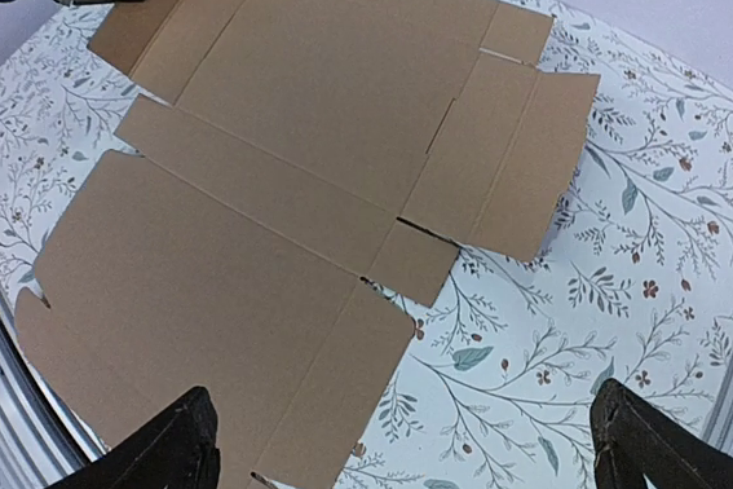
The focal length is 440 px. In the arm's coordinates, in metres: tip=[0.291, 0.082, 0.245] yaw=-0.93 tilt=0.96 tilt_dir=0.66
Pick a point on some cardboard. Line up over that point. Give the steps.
Cardboard: pixel (358, 122)
Where the gripper would land: (415, 418)
Error right in the image ≈ -0.042 m
Error up in the image ≈ 0.251 m
Image right, in the arm's axes = (cos(yaw), sin(yaw)) = (cos(-0.93), sin(-0.93)) = (0.598, -0.802)
Image up, in the arm's axes = (-sin(yaw), cos(yaw)) = (0.802, 0.598)
Move = error right × image right + error up × image up = -0.042 × (0.598, -0.802) + 0.251 × (0.802, 0.598) = (0.176, 0.184) m
Goal = tip + move = (0.291, 0.082) + (0.176, 0.184) = (0.467, 0.266) m
Length of the move = √(0.176² + 0.184²) = 0.255 m
Lined up already (within 0.02 m)? 0.255 ≥ 0.02, so no
